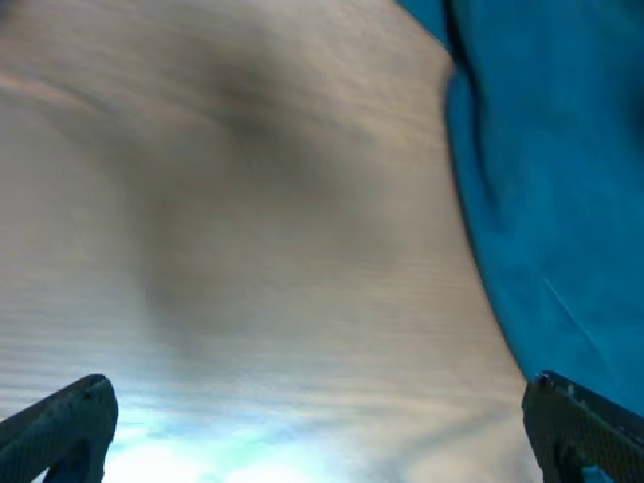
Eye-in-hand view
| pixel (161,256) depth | 25.9 cm. |
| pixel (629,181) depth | 36.8 cm. |
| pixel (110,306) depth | 24.7 cm. |
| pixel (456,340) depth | 30.4 cm. |
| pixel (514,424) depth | 30.5 cm. |
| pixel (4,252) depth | 23.6 cm. |
